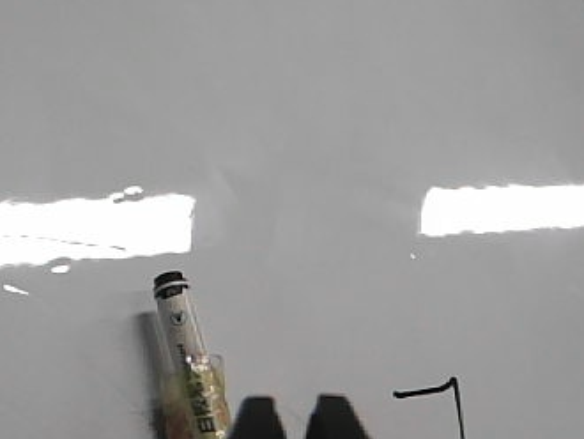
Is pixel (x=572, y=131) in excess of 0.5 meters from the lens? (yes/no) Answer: yes
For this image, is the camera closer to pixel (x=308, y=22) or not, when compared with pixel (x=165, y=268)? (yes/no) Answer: no
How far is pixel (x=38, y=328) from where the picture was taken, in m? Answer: 0.363 meters or so.
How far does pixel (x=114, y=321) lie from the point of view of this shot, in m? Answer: Roughly 0.381 meters from the viewpoint.
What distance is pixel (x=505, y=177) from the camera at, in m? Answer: Depth: 0.560 meters.
